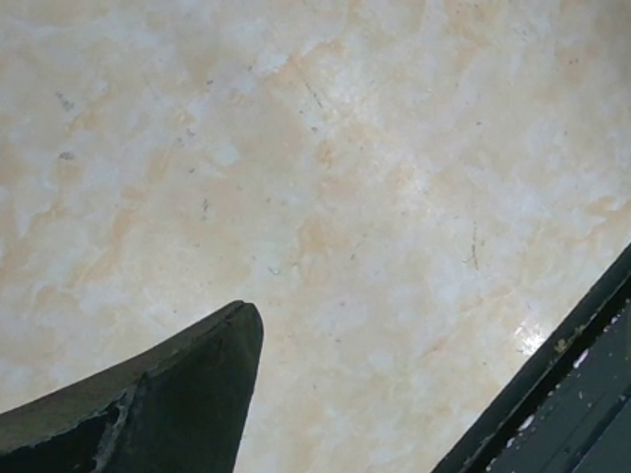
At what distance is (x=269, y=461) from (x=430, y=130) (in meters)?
0.222

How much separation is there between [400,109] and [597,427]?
0.291m

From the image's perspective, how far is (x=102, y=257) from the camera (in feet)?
1.148

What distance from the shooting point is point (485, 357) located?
430 millimetres

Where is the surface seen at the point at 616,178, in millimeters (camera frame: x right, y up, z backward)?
(222, 43, -446)

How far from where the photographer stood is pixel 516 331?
43.6cm

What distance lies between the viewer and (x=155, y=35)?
343 millimetres

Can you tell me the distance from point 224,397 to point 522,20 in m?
0.357

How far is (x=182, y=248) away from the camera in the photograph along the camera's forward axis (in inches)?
14.23

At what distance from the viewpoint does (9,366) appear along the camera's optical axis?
0.344 meters

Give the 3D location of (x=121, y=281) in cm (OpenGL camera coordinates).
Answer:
(-9.7, -2.3, -35.4)

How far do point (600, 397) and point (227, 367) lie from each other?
419 millimetres

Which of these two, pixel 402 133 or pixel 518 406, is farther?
pixel 518 406

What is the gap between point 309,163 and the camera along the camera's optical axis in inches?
14.79

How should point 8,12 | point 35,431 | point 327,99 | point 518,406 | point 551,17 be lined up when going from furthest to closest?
point 518,406, point 551,17, point 327,99, point 8,12, point 35,431

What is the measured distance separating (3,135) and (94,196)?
0.153ft

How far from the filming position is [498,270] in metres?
0.424

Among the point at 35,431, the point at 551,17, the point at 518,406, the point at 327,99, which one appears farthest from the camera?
the point at 518,406

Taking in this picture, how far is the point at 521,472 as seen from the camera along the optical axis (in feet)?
1.482

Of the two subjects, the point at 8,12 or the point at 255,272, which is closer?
the point at 8,12

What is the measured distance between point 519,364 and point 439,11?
24.5 centimetres

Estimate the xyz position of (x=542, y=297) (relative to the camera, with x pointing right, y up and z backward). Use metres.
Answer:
(0.161, -0.044, -0.439)

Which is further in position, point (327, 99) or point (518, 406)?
point (518, 406)
